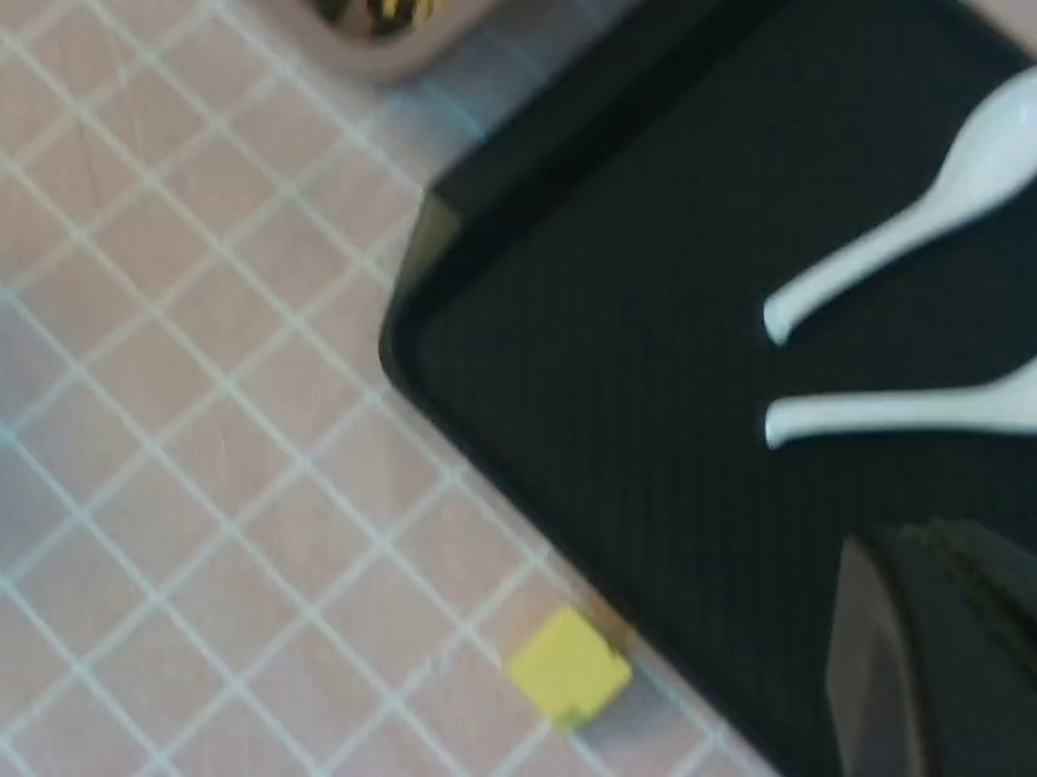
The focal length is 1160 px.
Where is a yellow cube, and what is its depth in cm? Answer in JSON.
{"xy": [568, 665], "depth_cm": 42.2}
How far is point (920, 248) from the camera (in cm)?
48.6
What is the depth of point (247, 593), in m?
0.465
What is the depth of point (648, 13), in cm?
49.8
